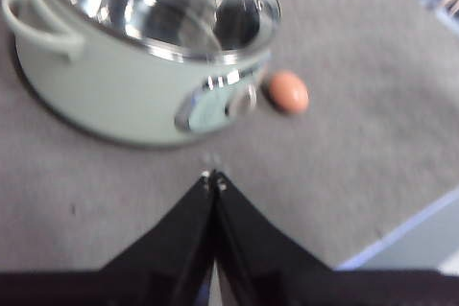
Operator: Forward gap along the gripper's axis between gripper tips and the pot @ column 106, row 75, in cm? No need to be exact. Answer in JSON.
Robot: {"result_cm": 22}
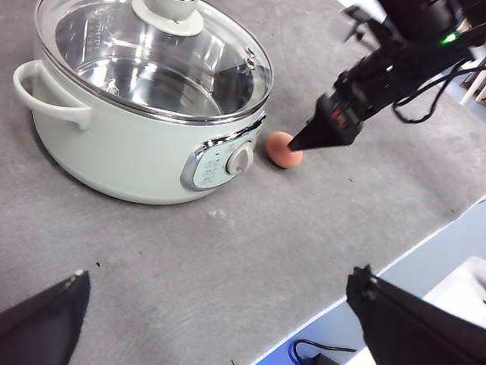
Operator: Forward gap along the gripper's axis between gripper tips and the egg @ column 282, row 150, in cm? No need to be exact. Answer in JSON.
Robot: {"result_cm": 41}
